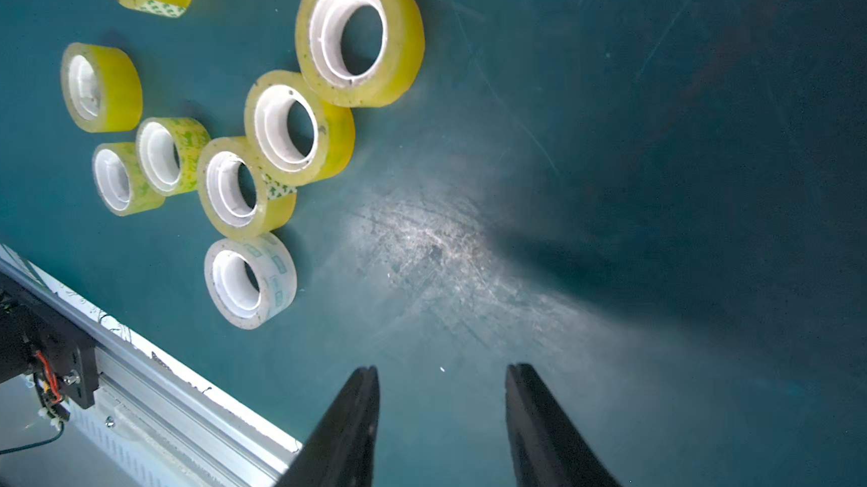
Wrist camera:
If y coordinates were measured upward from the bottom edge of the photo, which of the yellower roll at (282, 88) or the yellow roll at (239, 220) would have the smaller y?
the yellow roll
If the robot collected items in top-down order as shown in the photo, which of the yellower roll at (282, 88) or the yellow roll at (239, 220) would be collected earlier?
the yellower roll
